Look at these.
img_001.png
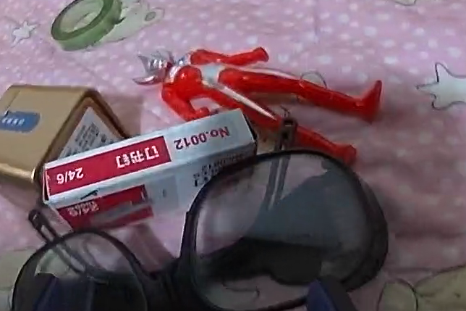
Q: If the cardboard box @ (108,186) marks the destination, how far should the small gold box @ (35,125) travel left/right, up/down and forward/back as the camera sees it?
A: Right by 3.2 cm; down by 2.3 cm; back by 1.5 cm.
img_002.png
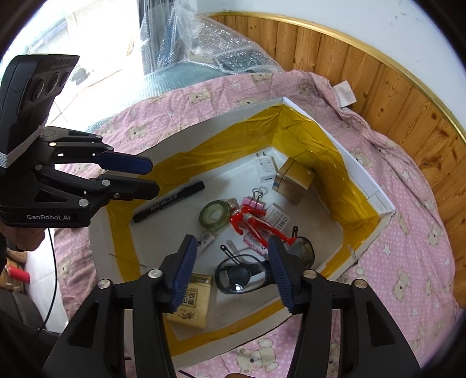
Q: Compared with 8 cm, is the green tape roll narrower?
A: Yep.
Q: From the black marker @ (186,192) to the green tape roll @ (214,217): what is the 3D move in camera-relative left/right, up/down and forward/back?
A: Right by 4.7 cm; down by 3.8 cm; back by 1.5 cm.
